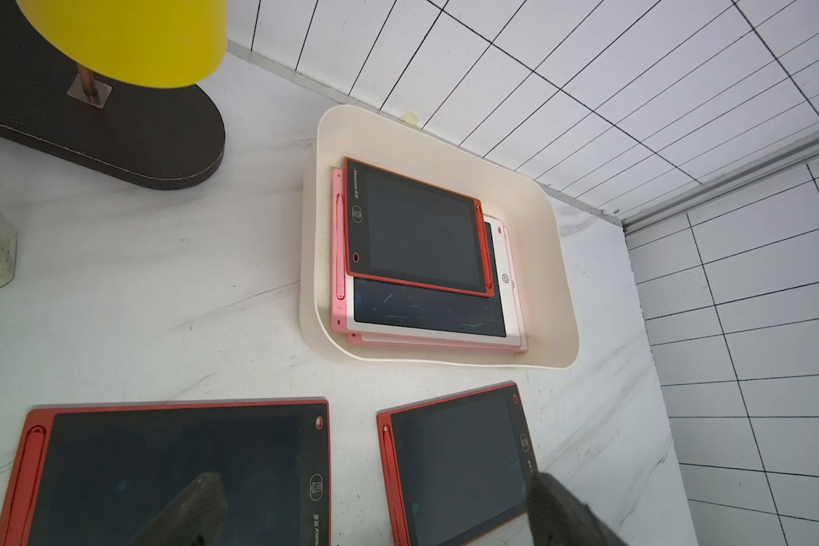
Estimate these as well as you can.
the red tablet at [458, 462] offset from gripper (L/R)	Right 10.7 cm.
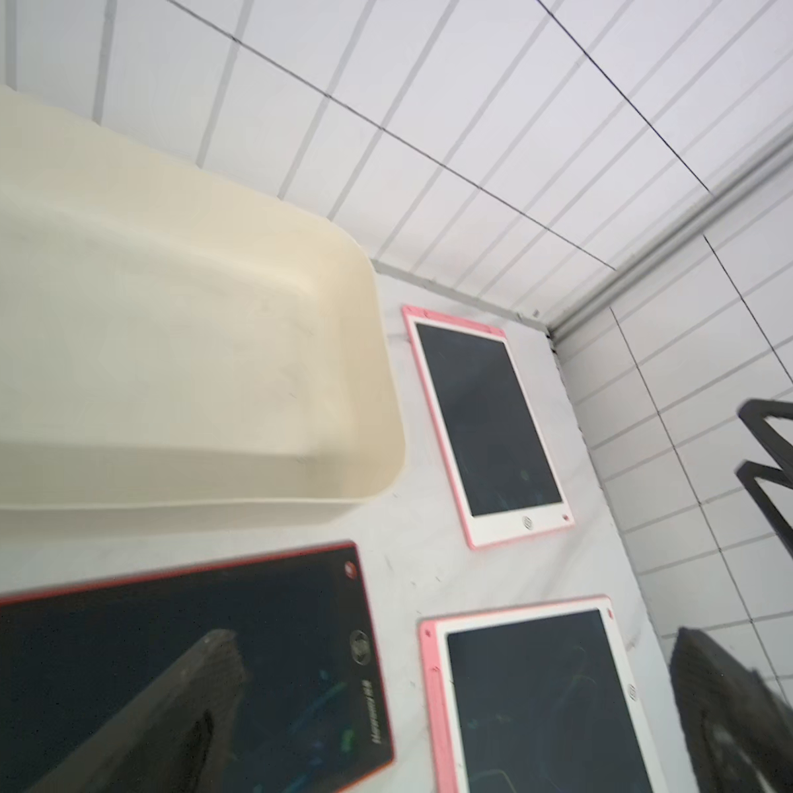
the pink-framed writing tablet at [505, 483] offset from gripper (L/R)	Right 7.3 cm.
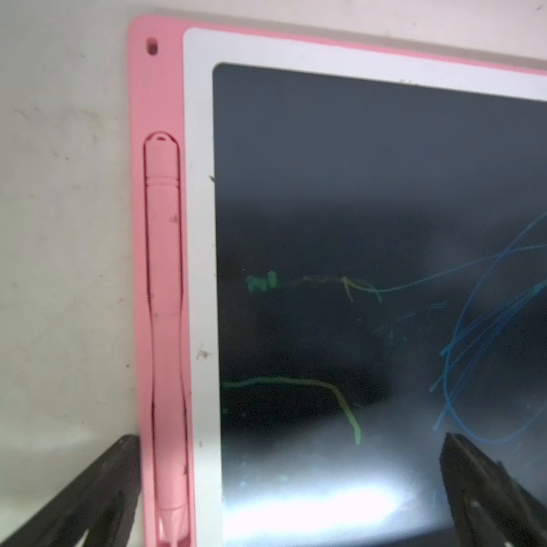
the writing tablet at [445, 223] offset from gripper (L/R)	Right 5.7 cm.
